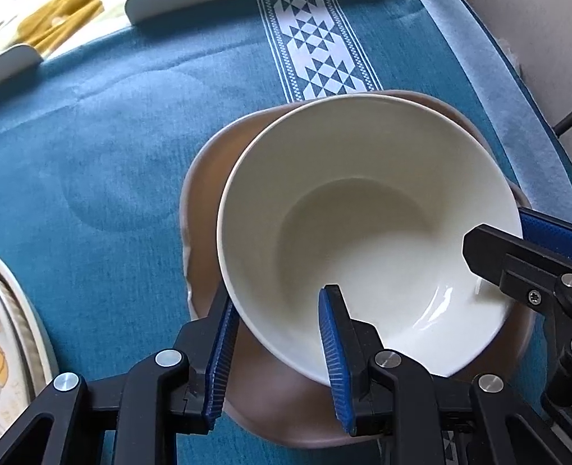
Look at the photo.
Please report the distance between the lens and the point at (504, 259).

3.8 inches

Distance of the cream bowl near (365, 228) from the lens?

6.0 inches

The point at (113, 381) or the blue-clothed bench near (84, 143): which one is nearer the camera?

the point at (113, 381)

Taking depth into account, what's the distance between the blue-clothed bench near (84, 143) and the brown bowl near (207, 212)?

6.2 inches

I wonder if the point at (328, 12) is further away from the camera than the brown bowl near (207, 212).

yes

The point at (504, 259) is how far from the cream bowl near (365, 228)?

2.6 inches

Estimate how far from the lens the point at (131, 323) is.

7.5 inches

